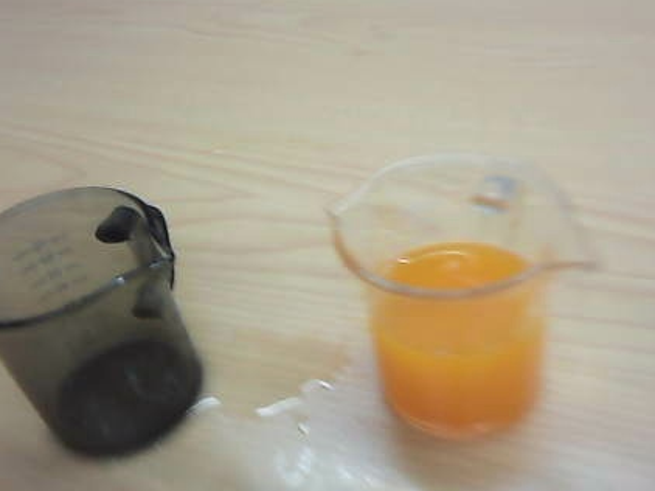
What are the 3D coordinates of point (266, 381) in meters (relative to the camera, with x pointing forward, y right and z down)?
(0.232, -0.020, 0.045)

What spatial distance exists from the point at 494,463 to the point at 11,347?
0.439ft

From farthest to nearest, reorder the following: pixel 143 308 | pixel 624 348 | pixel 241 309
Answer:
pixel 241 309 > pixel 624 348 > pixel 143 308

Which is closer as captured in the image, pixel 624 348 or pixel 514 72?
pixel 624 348

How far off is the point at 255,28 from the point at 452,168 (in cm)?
21.5

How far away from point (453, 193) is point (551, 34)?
162mm

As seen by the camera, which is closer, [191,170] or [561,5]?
[191,170]

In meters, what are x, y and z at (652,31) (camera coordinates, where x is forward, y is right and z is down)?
(0.393, 0.178, -0.117)

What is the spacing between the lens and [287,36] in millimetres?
456

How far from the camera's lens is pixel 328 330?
0.25m

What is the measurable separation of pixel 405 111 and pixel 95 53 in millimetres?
228

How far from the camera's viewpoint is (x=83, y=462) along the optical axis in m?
0.22

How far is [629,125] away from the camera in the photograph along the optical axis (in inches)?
12.75

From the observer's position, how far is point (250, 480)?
0.663 ft

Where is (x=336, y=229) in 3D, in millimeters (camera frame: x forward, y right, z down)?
(288, 4, -7)

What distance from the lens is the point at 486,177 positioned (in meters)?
0.31

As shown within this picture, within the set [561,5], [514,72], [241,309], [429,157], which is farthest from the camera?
[561,5]

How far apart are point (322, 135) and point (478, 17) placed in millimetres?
153

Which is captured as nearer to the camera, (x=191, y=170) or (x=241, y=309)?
(x=241, y=309)

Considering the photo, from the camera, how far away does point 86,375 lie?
7.54 inches

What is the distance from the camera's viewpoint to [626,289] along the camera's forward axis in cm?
24.3

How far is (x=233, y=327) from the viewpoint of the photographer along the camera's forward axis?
255mm

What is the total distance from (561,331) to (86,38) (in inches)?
15.68
